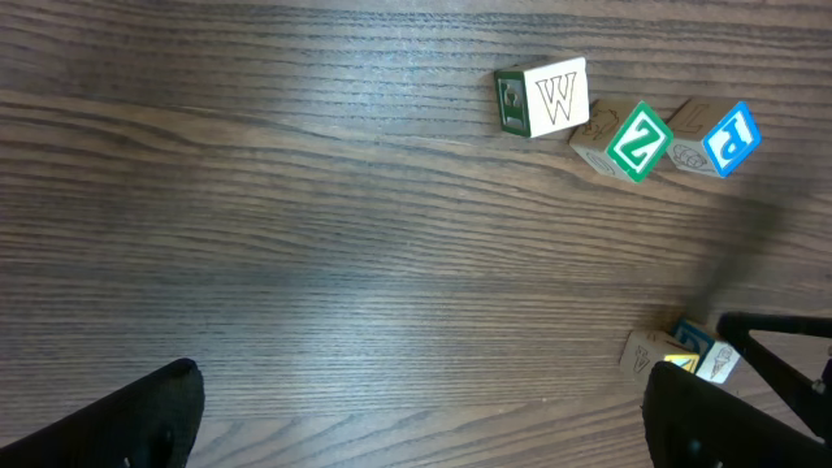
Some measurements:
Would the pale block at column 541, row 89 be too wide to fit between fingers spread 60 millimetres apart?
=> No.
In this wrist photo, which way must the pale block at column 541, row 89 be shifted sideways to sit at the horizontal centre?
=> Left.
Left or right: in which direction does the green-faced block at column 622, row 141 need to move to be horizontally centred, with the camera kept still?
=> Left.
